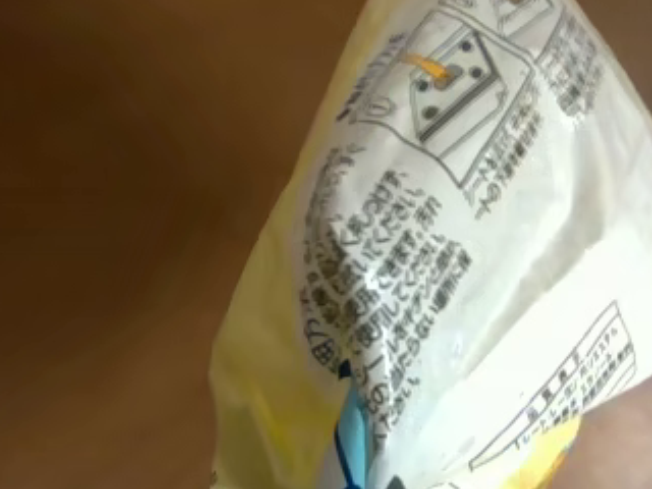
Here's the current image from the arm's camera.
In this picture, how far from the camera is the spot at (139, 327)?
0.26 metres
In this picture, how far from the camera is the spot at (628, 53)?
0.30 metres
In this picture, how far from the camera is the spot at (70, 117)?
0.26 metres
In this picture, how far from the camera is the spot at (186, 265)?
0.26 metres
